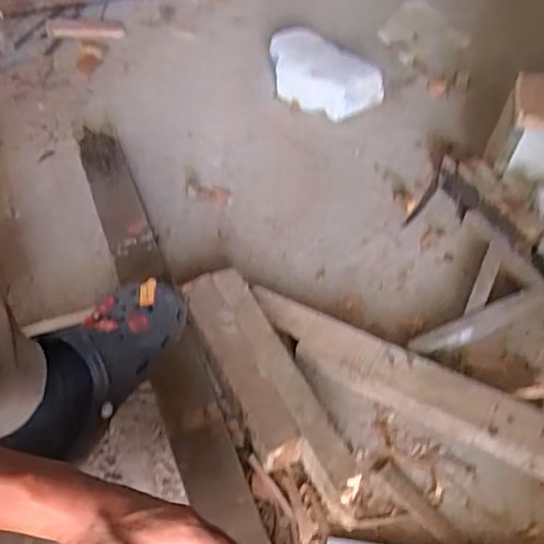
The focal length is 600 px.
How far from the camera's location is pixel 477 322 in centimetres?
77.8

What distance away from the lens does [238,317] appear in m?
0.70

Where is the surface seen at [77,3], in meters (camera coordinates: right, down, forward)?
(-0.397, -0.539, 1.249)

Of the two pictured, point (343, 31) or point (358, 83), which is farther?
point (343, 31)

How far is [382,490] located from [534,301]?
0.34 m

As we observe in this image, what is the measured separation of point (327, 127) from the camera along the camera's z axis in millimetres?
1080

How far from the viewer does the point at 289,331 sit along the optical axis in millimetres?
740

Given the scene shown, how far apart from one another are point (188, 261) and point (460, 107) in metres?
0.59

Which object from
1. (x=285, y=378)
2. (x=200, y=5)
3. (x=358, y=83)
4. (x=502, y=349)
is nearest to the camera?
(x=285, y=378)

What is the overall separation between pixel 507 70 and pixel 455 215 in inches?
14.98

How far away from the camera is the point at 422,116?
1.11 meters

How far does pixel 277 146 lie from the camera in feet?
3.40

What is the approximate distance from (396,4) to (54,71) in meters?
0.73

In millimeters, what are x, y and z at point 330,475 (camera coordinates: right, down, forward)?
(57, 202, 586)

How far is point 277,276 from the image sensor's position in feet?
2.79

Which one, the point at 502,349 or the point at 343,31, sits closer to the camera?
the point at 502,349

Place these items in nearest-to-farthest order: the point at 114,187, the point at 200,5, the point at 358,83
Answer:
the point at 114,187 < the point at 358,83 < the point at 200,5

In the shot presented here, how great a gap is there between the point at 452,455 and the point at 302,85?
67.6cm

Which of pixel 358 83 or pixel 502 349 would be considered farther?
pixel 358 83

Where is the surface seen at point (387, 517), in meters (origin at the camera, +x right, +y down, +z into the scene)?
(0.121, 0.260, 0.624)

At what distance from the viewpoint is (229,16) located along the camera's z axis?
1321 millimetres

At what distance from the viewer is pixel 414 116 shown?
3.605 feet

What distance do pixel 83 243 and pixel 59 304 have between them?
10.8 centimetres
